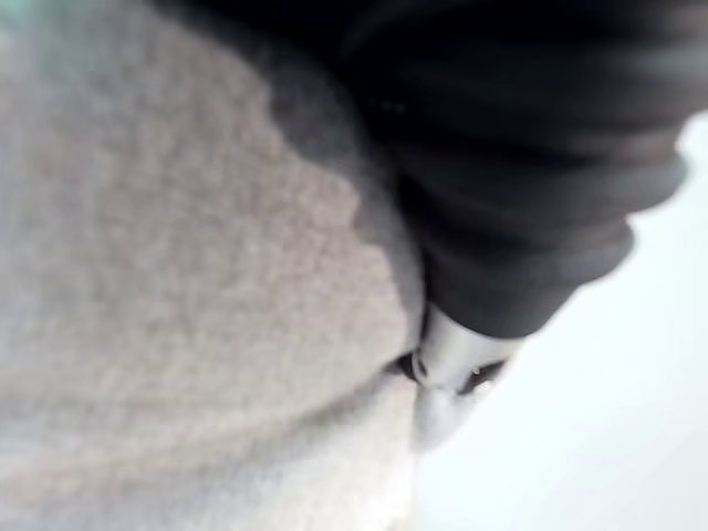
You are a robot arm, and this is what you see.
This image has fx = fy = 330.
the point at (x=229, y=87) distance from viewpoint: 0.06 m
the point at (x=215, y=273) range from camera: 0.07 m
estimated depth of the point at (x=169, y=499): 0.07 m
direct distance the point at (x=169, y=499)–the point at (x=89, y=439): 0.02 m
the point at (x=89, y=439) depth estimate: 0.06 m
